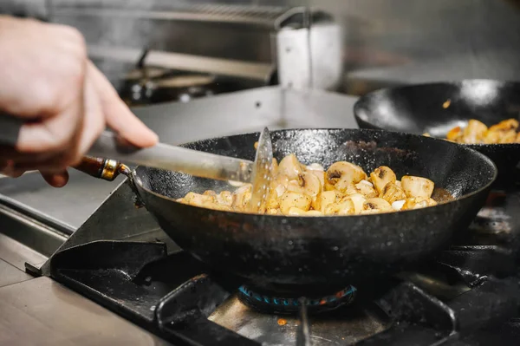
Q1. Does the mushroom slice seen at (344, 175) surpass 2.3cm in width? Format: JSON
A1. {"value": true}

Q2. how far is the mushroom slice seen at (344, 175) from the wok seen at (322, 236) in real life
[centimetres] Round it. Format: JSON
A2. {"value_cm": 24}

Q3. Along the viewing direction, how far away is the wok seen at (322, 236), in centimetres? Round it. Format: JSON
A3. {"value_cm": 80}

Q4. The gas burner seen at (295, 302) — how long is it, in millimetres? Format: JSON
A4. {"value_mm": 101}

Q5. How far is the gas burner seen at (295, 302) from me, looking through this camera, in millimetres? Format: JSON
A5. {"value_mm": 914}

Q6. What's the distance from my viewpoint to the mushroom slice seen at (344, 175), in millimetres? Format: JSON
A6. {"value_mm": 1026}

